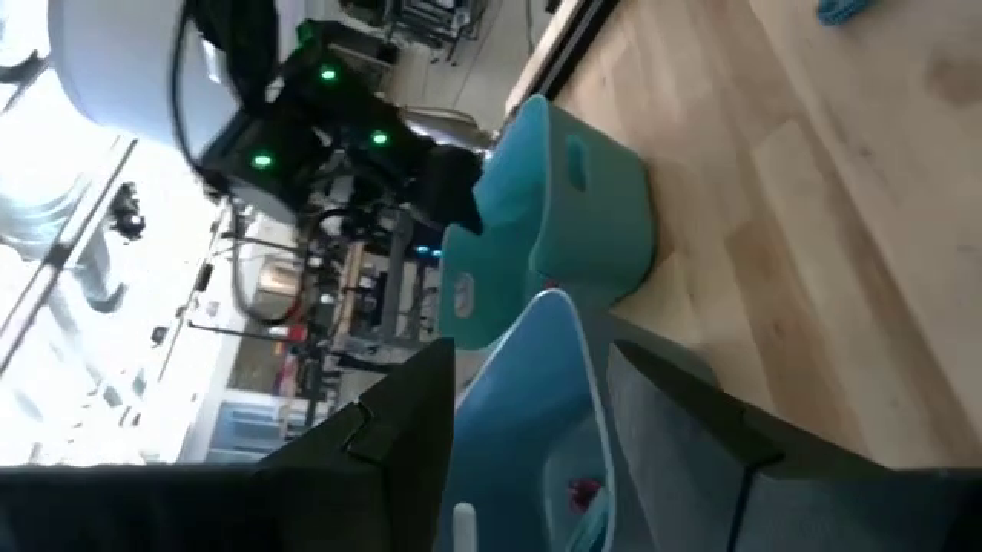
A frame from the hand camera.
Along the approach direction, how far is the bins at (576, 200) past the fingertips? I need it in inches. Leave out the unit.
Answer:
11.5
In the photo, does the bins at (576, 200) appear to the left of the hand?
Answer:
Nope.
